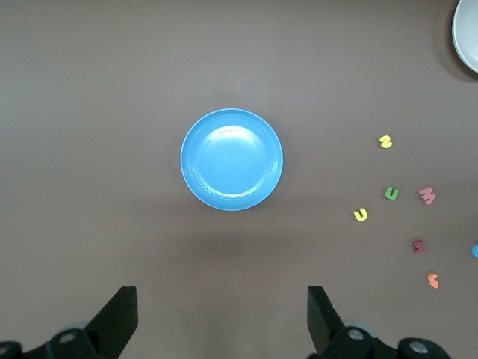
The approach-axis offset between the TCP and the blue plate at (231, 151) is 16.5 inches.
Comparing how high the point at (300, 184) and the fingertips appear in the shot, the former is higher.
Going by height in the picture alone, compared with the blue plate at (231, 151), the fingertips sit lower.
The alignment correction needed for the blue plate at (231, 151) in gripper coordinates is 0.4 inches to the left and 3.5 inches up.
